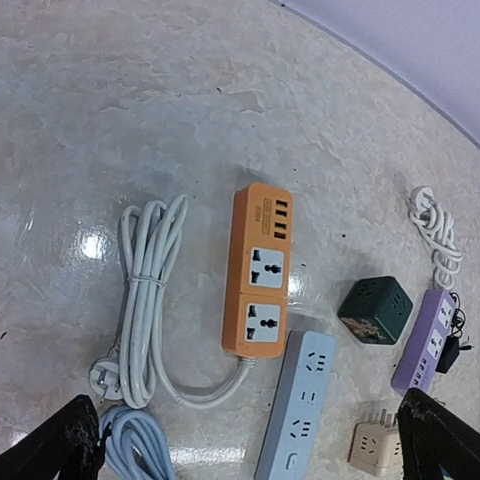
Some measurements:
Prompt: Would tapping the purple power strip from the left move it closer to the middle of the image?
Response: No.

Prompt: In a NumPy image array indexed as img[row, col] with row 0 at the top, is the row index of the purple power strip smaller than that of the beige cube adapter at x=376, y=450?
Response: Yes.

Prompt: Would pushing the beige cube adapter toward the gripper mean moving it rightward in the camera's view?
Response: No.

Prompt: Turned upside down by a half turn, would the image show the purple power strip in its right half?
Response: No.

